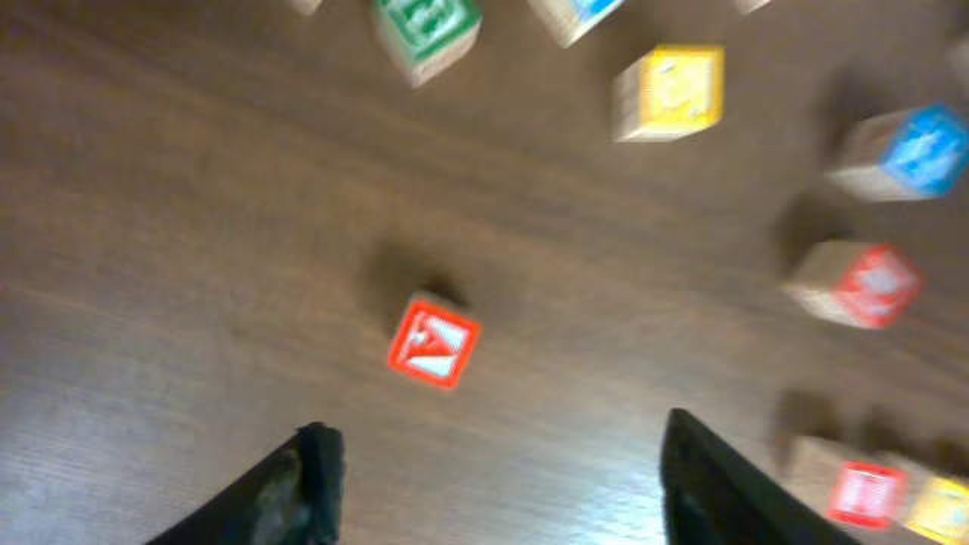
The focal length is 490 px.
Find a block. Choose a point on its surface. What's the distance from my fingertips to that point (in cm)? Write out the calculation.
Where the fingertips would meet: pixel (480, 447), depth ≈ 9.5 cm
Block: pixel (903, 156), depth ≈ 21.5 cm
Ahead = object depth - fingertip depth = 21.5 - 9.5 = 12.0 cm
Right of the fingertips ≈ 18.6 cm
Down from the fingertips ≈ -8.5 cm
Straight-line distance = √(ahead² + right² + down²) = √(12.0² + 18.6² + (-8.5)²) = 23.7 cm
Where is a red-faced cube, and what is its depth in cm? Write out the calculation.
Position in the image: (435, 339)
Edge pixels: (418, 379), (449, 306)
Size in the image = √((449 - 418)² + (379 - 306)²) = 79 px
Actual size ≈ 3.3 cm
Depth = focal length · actual size / size in the image = 490 · 3.3 / 79 = 20.5 cm
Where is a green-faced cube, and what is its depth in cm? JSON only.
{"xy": [426, 28], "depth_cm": 18.8}
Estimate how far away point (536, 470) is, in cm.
24.5
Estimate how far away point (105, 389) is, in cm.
21.8
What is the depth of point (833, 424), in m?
0.262
